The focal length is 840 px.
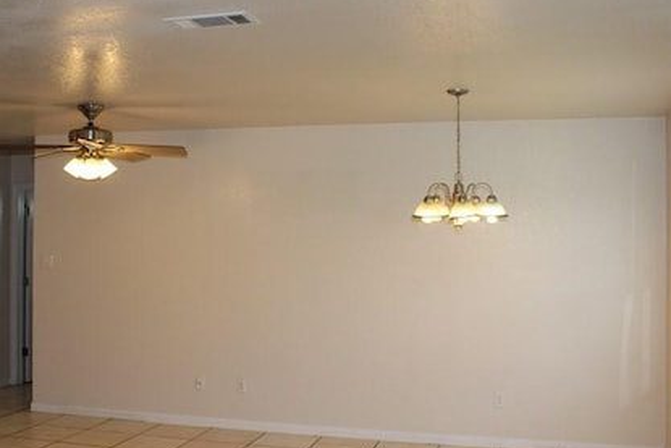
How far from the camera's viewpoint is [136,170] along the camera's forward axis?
7222 mm

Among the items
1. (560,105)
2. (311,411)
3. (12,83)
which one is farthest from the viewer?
(311,411)

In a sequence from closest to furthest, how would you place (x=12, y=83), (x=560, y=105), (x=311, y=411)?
(x=12, y=83), (x=560, y=105), (x=311, y=411)

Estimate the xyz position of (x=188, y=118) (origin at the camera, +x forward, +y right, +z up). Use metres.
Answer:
(6.40, -1.14, 0.81)

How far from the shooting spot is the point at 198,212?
23.2 feet

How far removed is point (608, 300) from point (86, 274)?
4325mm

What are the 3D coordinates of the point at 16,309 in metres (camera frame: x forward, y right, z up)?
(8.70, -3.38, -0.91)

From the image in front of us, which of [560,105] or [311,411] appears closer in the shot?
[560,105]

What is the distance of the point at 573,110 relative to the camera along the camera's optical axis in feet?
19.6

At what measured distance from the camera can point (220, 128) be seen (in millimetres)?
6993

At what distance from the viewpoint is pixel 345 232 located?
6.79 metres

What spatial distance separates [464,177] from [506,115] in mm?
618

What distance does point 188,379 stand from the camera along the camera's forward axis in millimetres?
7090

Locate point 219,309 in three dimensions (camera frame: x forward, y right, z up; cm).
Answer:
(701, -98, -72)

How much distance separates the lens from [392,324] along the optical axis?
263 inches

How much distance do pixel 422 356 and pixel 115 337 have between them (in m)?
2.67

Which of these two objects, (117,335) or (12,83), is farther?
(117,335)

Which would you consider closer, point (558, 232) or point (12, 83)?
point (12, 83)

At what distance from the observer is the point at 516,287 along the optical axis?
6490 millimetres

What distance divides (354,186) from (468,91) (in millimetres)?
1818

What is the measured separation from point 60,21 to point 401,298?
3947mm

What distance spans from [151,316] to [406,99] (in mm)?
3096

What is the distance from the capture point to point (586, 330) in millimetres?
6373
